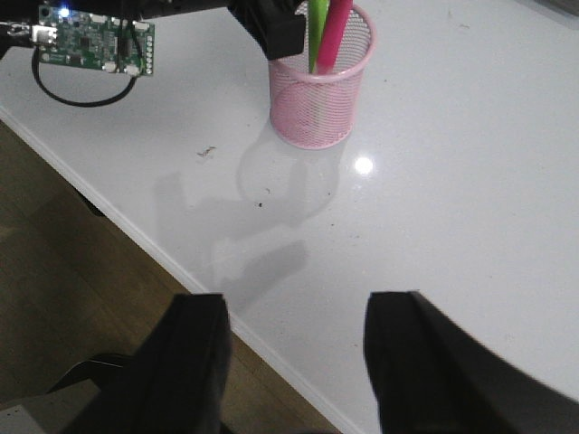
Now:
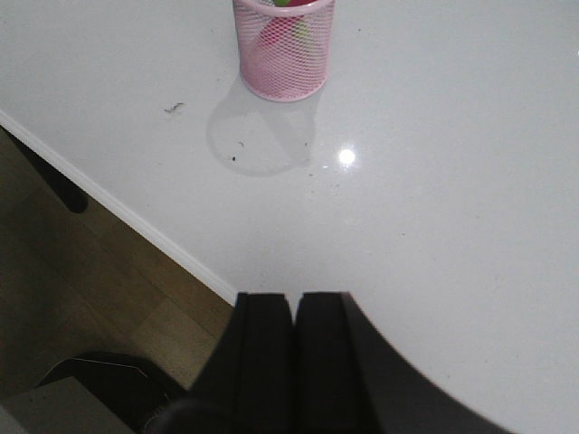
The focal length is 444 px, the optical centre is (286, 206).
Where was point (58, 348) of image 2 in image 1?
[76, 348]
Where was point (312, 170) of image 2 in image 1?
[334, 219]
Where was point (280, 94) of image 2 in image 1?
[306, 143]
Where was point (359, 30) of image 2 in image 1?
[385, 80]
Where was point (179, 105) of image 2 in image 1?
[211, 149]
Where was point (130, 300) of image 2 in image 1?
[147, 305]
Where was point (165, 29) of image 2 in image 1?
[200, 72]
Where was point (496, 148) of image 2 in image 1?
[512, 207]
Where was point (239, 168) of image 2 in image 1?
[264, 214]
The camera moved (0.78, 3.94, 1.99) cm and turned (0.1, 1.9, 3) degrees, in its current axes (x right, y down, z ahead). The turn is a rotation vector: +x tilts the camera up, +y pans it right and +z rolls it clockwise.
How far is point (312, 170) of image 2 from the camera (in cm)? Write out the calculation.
Match in image 1: (334, 219)
Lens distortion: small
With the camera's turn undone = (334, 219) rotated by (-0.1, -1.9, -3) degrees = (320, 218)
Disparity in y = 218 − 170 = 48 px
Pixels from centre = 218 − 206 = 12 px
Depth = (focal length × move down − pixels from centre × move ahead) / disparity = (444 × 3.94 − 12 × 1.99) / 48 = (1749.36 − 23.88) / 48 = 1725.48 / 48 = 35.9 cm
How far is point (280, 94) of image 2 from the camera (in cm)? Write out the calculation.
Match in image 1: (306, 143)
Lens distortion: small
With the camera's turn undone = (306, 143) rotated by (-0.1, -1.9, -3) degrees = (288, 143)
Disparity in y = 143 − 94 = 49 px
Pixels from centre = 143 − 206 = -63 px
Depth = (focal length × move down − pixels from centre × move ahead) / disparity = (444 × 3.94 − (-63) × 1.99) / 49 = (1749.36 − (-125.37)) / 49 = 1874.73 / 49 = 38.3 cm
